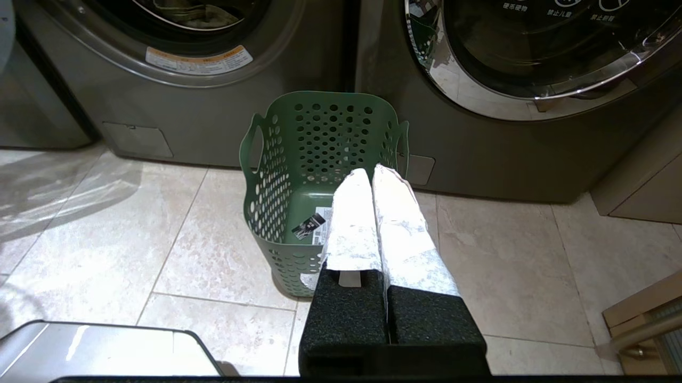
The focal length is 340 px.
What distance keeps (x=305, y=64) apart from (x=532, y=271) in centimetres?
75.4

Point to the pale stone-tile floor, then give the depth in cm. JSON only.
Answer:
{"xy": [159, 240], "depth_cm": 86.6}

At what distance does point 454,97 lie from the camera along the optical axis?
2.371ft

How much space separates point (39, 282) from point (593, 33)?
49.66 inches

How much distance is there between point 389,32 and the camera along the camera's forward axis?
664mm

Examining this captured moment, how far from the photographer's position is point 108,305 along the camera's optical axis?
0.760m

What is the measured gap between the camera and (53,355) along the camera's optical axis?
0.464 metres

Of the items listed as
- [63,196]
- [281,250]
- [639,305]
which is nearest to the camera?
[281,250]

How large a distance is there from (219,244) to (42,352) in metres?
0.424

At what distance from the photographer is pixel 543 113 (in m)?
0.723

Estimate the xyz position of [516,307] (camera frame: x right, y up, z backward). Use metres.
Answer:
(0.412, -0.277, -0.818)

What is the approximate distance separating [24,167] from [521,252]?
55.70 inches

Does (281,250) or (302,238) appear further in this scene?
(302,238)

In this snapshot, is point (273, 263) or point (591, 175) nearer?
point (273, 263)

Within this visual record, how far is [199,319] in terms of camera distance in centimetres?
75.1

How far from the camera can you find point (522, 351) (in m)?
0.746

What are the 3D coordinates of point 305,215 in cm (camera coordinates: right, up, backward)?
(-10.3, -6.3, -93.0)

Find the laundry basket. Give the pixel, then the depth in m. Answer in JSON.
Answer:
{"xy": [319, 144], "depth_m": 0.867}

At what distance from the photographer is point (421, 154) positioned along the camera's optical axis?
88.6 cm
